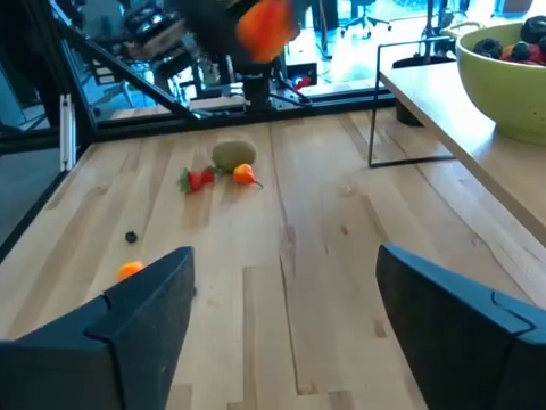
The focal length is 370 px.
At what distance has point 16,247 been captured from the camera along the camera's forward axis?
489 millimetres

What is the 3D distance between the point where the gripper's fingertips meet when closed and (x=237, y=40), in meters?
0.182

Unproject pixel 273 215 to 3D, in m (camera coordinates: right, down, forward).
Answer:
(0.000, 0.014, 0.497)

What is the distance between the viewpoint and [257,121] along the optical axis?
758 millimetres

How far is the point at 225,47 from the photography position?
25.6 cm

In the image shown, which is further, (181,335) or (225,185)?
(225,185)

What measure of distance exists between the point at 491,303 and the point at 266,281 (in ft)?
1.118

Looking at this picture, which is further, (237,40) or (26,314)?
(26,314)

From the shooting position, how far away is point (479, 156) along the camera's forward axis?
0.955 ft

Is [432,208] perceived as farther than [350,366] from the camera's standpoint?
Yes

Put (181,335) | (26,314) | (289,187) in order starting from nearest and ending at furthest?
(181,335) < (26,314) < (289,187)

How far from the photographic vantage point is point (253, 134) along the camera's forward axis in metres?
0.714

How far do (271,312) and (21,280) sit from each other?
0.312 metres

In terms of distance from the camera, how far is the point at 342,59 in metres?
3.258

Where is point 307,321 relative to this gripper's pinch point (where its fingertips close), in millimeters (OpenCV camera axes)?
(26, 93, 245)

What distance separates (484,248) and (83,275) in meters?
0.462

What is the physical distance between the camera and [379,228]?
45.6 centimetres

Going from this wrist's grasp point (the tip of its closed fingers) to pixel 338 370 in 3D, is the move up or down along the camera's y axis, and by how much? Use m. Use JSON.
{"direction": "down", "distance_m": 0.121}

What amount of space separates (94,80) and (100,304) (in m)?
0.787

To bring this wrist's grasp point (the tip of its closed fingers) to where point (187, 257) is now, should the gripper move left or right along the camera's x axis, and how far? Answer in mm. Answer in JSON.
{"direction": "left", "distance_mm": 29}

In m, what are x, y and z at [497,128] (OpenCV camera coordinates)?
(0.194, -0.066, 0.324)

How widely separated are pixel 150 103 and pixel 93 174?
0.284 metres

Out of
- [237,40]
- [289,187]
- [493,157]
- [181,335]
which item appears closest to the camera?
[181,335]

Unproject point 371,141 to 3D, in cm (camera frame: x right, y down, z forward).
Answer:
(15.2, -9.8, 57.7)

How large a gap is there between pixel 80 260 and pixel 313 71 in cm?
216.7

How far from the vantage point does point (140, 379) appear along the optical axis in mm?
68

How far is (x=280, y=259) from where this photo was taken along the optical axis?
428mm
